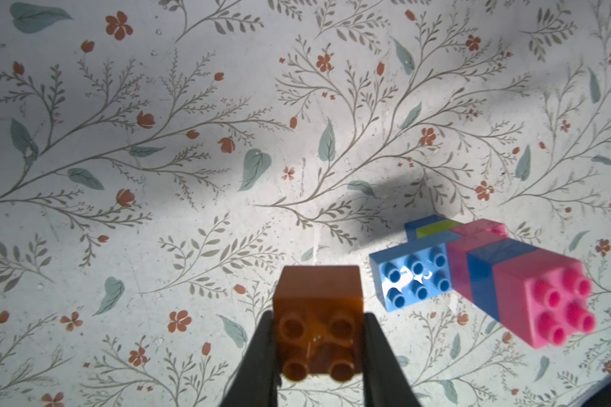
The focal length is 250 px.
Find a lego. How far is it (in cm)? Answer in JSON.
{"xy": [410, 267], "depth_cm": 15.7}
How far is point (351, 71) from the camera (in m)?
0.204
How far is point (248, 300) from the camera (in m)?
0.197
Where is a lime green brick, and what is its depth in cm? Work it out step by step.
Pixel: (442, 225)
Edges: (416, 234), (456, 221)
Apparent size = sqrt((456 - 416)^2 + (234 - 221)^2) = 42 px
Actual size ≈ 3.2 cm
Depth = focal length * actual size / apparent size = 250 * 3.2 / 42 = 19.0 cm
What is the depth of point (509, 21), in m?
0.231
